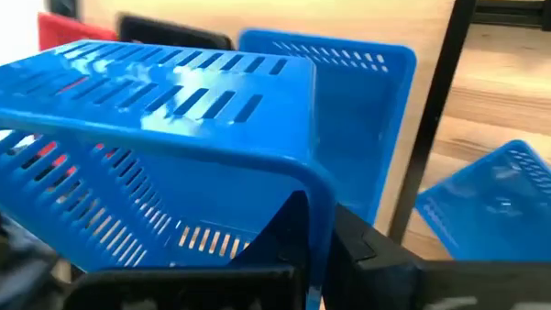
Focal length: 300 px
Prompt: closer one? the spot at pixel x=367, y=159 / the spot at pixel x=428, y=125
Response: The spot at pixel x=428, y=125.

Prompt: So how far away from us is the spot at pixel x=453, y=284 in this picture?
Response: 1.4 inches.

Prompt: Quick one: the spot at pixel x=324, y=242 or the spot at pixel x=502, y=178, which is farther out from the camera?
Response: The spot at pixel x=502, y=178.

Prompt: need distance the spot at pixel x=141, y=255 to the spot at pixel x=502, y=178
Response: 14.0 inches.

